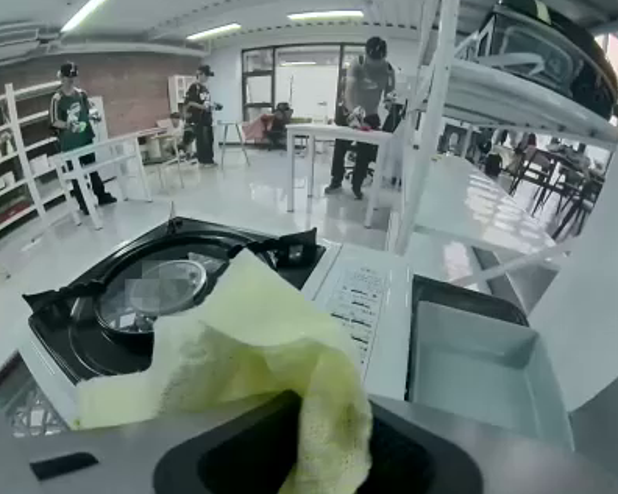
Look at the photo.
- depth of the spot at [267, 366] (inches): 3.9
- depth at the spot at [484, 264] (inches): 49.4
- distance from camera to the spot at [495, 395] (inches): 6.6
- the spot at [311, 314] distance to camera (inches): 4.3
